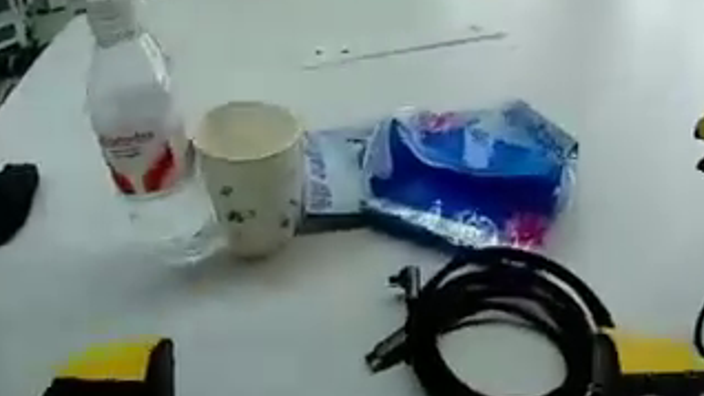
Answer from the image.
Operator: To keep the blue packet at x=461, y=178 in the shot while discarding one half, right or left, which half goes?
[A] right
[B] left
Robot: [B] left
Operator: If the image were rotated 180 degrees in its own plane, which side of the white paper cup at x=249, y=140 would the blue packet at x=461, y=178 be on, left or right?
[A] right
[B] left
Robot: [B] left
